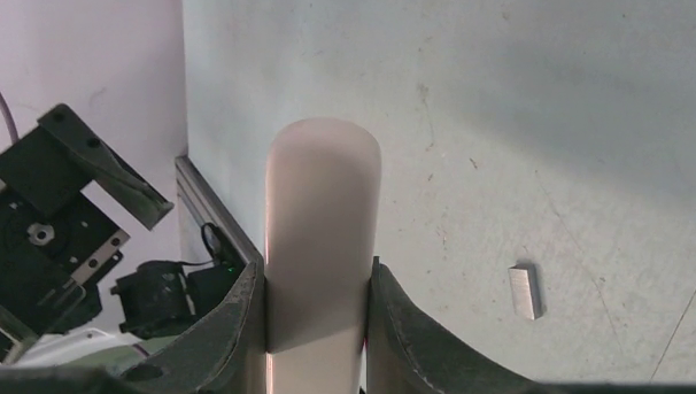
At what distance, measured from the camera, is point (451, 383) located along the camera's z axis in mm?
66

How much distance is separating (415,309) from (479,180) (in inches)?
7.35

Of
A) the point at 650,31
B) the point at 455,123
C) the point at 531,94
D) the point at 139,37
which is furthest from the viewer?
the point at 139,37

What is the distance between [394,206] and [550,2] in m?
0.163

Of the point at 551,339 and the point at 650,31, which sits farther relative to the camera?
the point at 551,339

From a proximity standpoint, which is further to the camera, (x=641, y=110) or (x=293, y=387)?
(x=641, y=110)

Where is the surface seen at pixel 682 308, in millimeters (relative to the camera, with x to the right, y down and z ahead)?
(131, 44, 198)

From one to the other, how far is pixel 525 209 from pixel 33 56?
27.60 inches

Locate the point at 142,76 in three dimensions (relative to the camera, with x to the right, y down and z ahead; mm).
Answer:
(-321, -188, 764)

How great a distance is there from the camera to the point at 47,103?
70.6cm

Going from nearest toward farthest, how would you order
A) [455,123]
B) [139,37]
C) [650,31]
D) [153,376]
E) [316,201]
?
1. [153,376]
2. [316,201]
3. [650,31]
4. [455,123]
5. [139,37]

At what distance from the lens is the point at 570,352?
24.5cm

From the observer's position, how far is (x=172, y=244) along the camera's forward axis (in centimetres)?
94.8

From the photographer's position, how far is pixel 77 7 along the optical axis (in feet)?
2.208

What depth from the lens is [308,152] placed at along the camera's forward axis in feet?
0.374

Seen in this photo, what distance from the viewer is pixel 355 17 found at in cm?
34.7

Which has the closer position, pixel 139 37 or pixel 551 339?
pixel 551 339

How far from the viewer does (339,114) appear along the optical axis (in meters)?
0.385

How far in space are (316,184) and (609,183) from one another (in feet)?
0.505

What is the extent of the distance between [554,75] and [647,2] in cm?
4.5

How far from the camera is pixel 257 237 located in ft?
1.920

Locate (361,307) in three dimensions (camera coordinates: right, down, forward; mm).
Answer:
(3, 29, 128)

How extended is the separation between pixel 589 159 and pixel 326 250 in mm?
151
